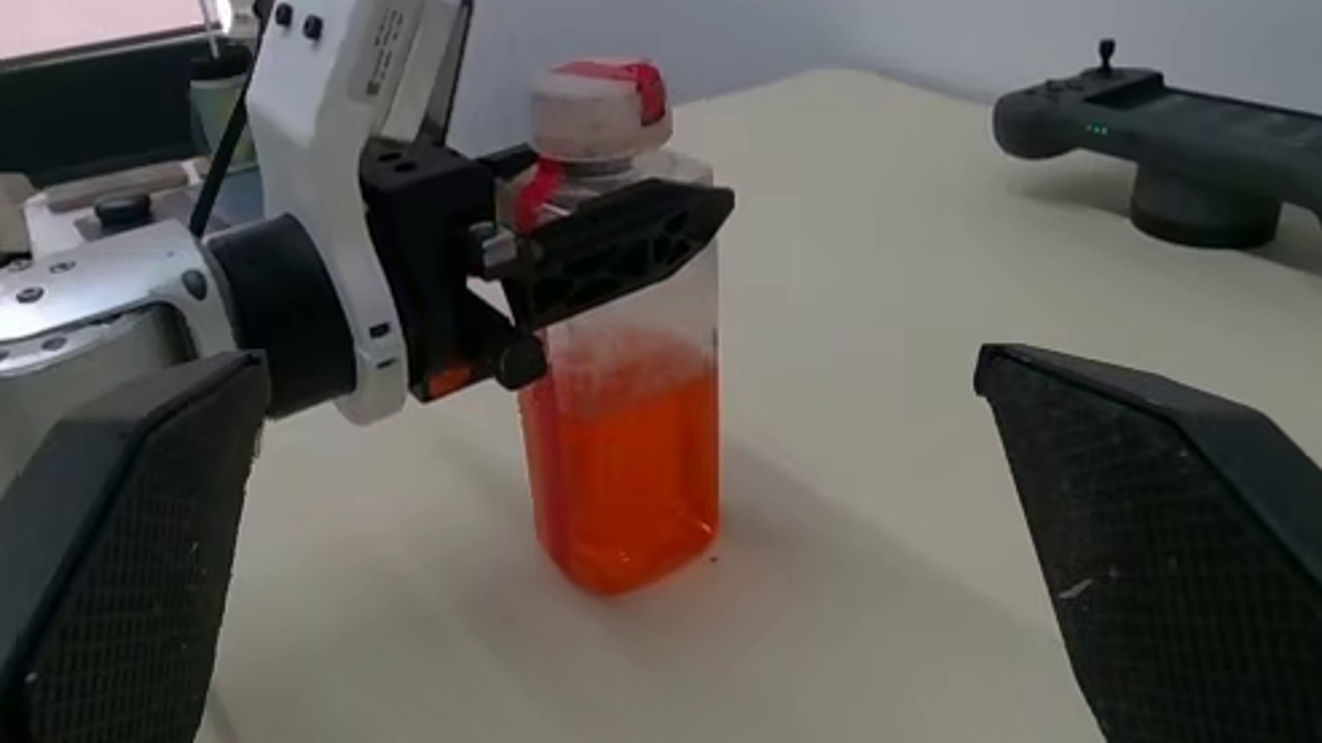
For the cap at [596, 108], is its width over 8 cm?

No.

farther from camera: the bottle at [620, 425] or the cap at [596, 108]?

The bottle.

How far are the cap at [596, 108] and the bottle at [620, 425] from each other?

About 9.4 cm.

